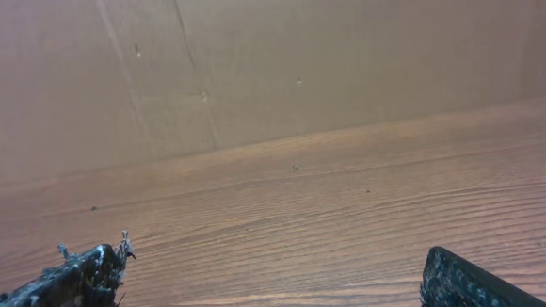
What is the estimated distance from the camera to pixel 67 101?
2.060ft

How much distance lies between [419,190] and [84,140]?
66.5cm

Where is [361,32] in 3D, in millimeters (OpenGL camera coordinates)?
(162, 221, -550)

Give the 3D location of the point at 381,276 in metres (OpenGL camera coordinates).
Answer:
(0.106, -0.120, -0.296)

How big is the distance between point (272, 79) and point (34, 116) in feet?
1.676

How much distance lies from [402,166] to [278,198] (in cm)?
19.5

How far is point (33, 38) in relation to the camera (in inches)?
22.73

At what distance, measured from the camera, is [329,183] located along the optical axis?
45.7 cm

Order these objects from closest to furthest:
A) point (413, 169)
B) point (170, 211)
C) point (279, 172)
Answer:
point (413, 169) < point (170, 211) < point (279, 172)

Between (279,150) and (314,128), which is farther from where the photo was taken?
(314,128)

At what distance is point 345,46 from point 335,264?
0.402 m

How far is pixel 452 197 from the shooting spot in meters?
0.375

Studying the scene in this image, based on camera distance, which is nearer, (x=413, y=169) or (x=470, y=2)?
(x=413, y=169)

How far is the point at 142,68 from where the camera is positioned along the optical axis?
23.38 inches

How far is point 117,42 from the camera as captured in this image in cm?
57.5

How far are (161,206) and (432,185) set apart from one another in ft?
1.327

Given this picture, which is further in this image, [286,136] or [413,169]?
[286,136]

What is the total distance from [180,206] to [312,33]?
1.248 feet

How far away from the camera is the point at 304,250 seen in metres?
0.347

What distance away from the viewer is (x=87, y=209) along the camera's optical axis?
537 millimetres

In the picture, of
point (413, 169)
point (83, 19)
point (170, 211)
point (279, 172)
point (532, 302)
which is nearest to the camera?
point (532, 302)

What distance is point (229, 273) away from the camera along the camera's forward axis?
13.36 inches

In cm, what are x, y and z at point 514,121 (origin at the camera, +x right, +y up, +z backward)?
(41.3, 5.4, -51.0)
